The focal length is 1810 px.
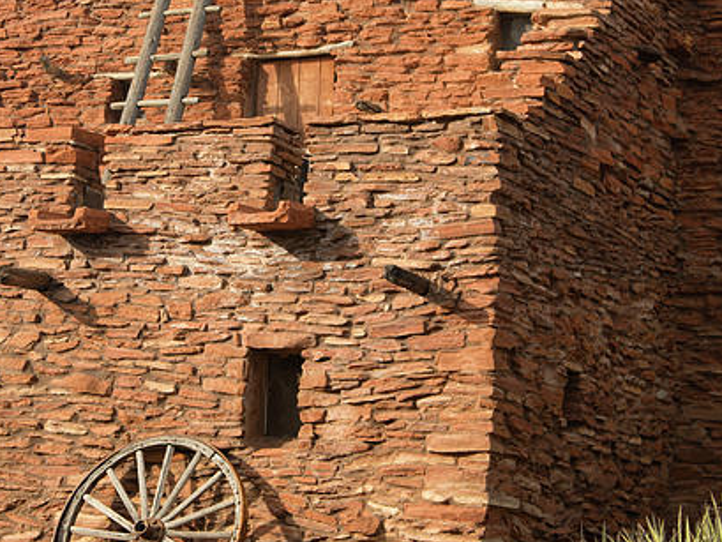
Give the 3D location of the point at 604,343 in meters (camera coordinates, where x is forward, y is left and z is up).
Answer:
(15.99, -2.15, -0.64)

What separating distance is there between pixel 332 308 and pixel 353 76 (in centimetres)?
483

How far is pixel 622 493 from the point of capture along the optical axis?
1622 centimetres

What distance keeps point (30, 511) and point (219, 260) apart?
274 cm

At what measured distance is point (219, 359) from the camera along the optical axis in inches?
592

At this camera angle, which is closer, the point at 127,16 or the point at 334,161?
the point at 334,161

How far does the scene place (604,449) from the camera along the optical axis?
15.9 metres

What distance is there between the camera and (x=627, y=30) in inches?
651

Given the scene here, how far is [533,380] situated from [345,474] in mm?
1705

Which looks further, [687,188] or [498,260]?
[687,188]

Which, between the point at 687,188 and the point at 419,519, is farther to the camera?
the point at 687,188

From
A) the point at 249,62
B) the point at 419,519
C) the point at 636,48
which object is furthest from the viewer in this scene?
the point at 249,62

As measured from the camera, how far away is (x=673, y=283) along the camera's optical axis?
57.0ft

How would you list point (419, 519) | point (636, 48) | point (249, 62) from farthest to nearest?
1. point (249, 62)
2. point (636, 48)
3. point (419, 519)

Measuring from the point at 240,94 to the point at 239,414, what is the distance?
5.80 m

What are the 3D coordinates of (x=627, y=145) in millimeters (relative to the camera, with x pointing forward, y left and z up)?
(16566, -2450, 1150)

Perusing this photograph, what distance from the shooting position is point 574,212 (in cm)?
1557

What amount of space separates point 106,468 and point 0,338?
1.78m

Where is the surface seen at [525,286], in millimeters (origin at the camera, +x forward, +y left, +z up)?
(14599, -1323, -128)

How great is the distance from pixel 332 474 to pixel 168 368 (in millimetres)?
1808

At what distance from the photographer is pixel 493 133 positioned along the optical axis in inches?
566

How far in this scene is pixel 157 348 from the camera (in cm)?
1536

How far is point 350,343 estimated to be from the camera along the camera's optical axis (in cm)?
1455
